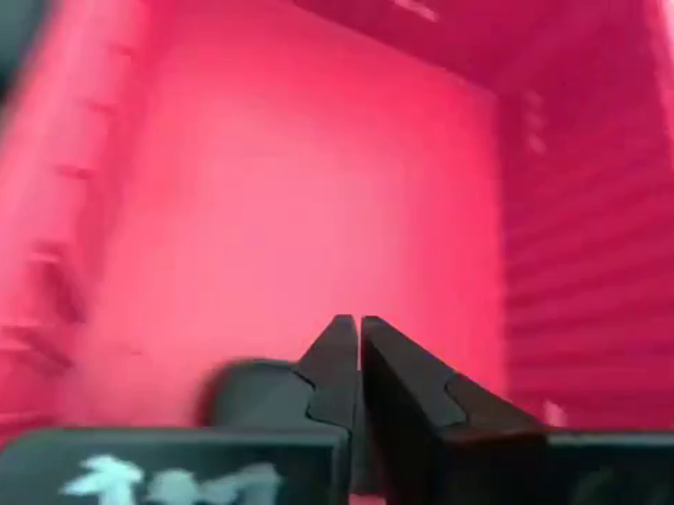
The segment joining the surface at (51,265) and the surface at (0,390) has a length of 4.9 cm.
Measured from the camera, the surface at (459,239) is 50.1 cm away.
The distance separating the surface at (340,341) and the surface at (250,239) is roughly 32.2 cm.
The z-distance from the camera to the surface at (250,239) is 40.0 cm.
